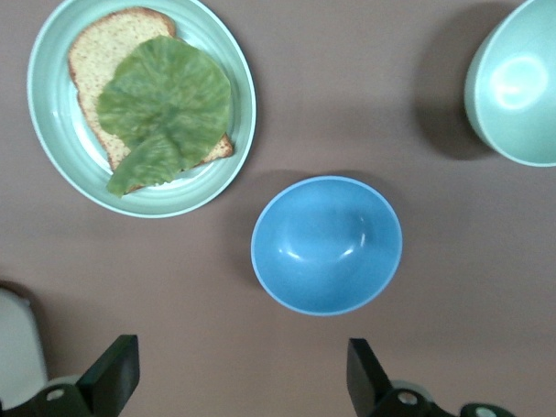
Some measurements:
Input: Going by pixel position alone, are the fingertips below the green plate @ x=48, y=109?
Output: Yes.
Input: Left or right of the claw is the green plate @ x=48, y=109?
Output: Left.
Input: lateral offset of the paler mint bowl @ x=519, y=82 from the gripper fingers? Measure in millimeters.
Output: Should be 237 mm right.
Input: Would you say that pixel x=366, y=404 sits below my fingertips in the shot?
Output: Yes.
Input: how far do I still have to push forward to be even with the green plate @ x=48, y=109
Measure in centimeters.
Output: Close to 16.8 cm.
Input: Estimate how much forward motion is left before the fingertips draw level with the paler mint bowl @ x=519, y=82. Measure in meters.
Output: About 0.167 m along the axis.
